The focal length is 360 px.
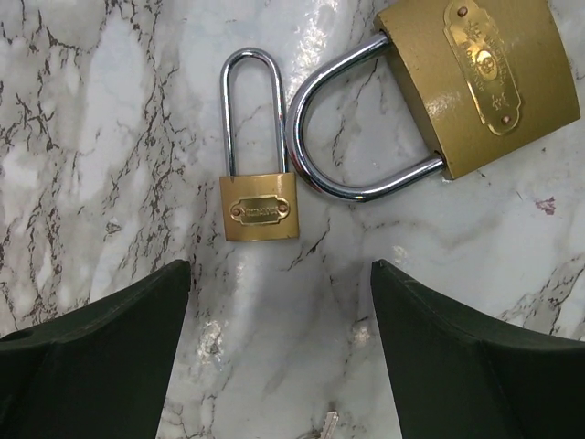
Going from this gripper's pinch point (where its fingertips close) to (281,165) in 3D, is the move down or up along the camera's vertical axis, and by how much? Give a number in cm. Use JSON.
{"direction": "up", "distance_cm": 4.2}

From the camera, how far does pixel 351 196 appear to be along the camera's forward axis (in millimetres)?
140

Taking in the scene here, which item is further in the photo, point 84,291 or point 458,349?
point 84,291

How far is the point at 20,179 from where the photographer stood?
153 millimetres

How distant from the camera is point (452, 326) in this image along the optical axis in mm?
80

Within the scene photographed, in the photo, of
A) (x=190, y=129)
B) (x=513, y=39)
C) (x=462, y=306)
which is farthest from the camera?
(x=190, y=129)

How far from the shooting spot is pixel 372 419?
0.541 feet

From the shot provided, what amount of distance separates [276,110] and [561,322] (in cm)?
15.2

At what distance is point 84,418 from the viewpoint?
7.6 centimetres

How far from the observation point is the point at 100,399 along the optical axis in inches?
3.23

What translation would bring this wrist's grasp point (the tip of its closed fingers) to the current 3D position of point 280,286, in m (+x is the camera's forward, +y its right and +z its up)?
(0.007, 0.000, -0.009)

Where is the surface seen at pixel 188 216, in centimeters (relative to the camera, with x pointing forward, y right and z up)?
(15.3, -4.5, 0.3)

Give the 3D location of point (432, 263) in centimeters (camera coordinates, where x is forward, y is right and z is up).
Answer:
(15.2, 5.9, -1.7)

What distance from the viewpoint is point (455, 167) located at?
0.132 metres

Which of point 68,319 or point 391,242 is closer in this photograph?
point 68,319

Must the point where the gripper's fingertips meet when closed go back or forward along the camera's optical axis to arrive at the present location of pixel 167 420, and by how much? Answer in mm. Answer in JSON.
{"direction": "forward", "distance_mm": 20}

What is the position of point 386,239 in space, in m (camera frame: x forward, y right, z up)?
(0.151, 0.038, -0.006)

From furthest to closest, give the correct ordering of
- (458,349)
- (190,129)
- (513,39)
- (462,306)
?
1. (190,129)
2. (513,39)
3. (462,306)
4. (458,349)

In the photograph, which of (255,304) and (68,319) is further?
(255,304)

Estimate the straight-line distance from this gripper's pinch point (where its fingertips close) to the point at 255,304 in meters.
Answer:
0.022

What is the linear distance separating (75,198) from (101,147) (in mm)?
26

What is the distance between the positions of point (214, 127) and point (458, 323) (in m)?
0.114

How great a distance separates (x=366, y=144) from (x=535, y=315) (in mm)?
105

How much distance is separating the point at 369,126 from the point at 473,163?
0.041 meters

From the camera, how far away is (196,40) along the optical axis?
141mm

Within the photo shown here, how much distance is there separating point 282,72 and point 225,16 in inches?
1.23

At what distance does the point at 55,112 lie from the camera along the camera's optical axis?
0.148 metres
